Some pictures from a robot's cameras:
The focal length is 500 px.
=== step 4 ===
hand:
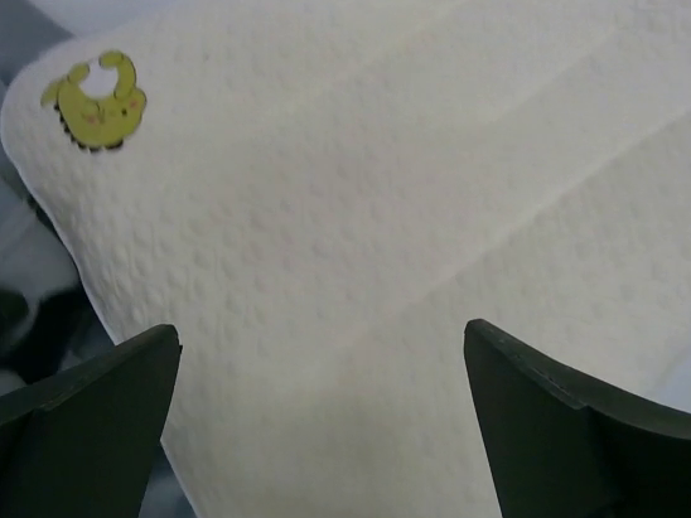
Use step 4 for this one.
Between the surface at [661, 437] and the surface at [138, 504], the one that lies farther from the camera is the surface at [138, 504].
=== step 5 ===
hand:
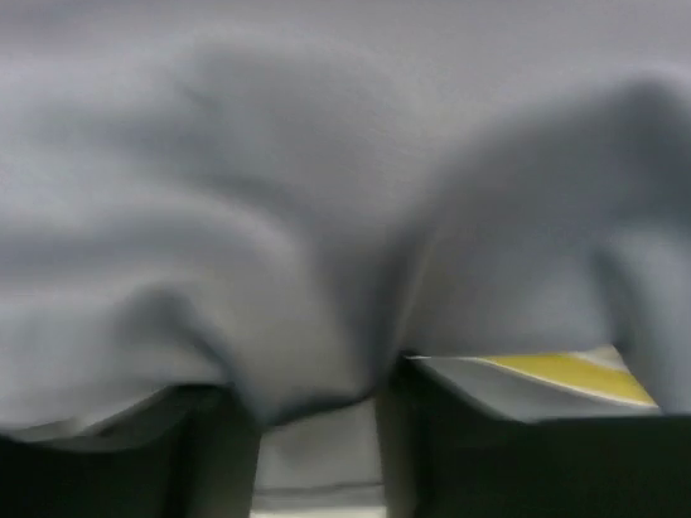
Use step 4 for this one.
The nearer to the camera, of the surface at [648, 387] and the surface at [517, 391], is the surface at [517, 391].
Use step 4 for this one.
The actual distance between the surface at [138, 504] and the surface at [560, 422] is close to 0.10 m.
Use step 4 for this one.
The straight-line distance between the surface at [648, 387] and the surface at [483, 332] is 0.12 m.
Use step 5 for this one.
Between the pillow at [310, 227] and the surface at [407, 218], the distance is 0.03 m.
